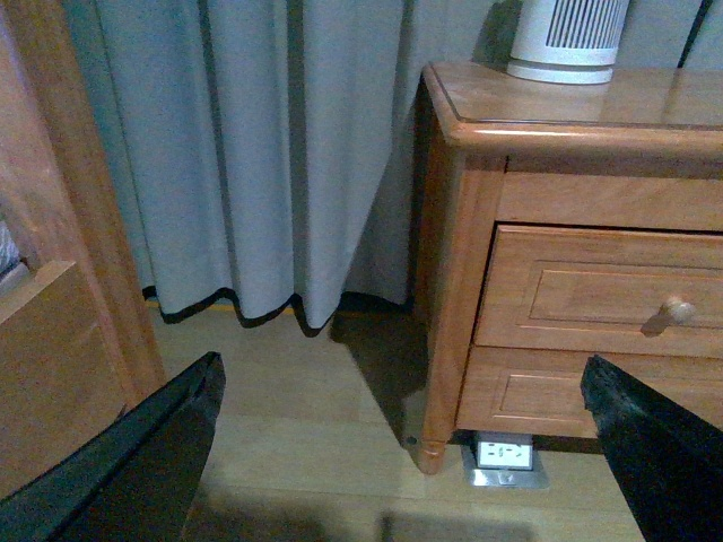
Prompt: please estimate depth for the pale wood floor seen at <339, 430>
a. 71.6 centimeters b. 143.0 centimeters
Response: a. 71.6 centimeters

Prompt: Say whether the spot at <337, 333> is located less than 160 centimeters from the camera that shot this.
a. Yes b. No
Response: a. Yes

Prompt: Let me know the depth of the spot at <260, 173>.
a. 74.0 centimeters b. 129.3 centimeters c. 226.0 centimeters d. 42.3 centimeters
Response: a. 74.0 centimeters

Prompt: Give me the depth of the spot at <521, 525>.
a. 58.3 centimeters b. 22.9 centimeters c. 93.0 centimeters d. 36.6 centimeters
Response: a. 58.3 centimeters

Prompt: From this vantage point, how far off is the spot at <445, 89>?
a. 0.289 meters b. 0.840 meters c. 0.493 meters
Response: c. 0.493 meters

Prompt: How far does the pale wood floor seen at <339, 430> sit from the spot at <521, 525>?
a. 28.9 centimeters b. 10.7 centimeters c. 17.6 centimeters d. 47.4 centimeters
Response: a. 28.9 centimeters

